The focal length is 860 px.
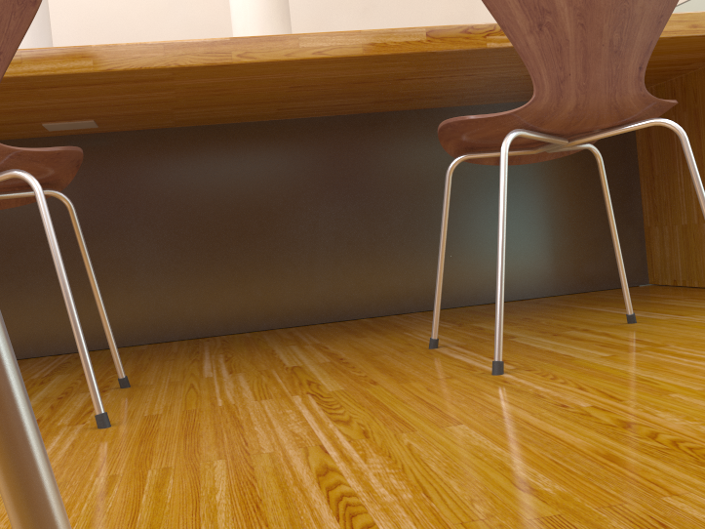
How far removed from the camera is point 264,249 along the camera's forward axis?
91.3 inches

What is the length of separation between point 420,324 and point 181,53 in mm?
871

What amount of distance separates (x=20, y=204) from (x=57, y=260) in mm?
359

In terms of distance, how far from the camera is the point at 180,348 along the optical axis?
6.82ft

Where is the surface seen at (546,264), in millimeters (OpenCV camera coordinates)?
(553, -1, 2459)

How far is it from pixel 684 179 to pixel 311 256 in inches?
39.8

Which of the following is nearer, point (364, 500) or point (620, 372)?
point (364, 500)

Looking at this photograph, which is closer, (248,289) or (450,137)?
(450,137)

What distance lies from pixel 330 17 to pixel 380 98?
6119 millimetres

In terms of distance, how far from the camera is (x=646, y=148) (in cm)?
245

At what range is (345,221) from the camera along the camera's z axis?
2.35m

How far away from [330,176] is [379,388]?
46.3 inches

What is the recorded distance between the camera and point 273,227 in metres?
2.32

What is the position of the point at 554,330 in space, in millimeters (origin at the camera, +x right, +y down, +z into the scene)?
(400, 130, 1709)

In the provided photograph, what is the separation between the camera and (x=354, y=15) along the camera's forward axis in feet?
26.2

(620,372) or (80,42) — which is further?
(80,42)

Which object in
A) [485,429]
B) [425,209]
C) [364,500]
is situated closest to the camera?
[364,500]

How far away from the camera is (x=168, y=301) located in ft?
7.46

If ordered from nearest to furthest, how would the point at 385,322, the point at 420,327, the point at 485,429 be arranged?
the point at 485,429 → the point at 420,327 → the point at 385,322

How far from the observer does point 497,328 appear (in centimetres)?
127

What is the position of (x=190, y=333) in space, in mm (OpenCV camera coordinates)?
(-427, 181, 2285)

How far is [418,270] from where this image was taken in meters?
2.39

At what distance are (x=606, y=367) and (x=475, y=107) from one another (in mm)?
1317
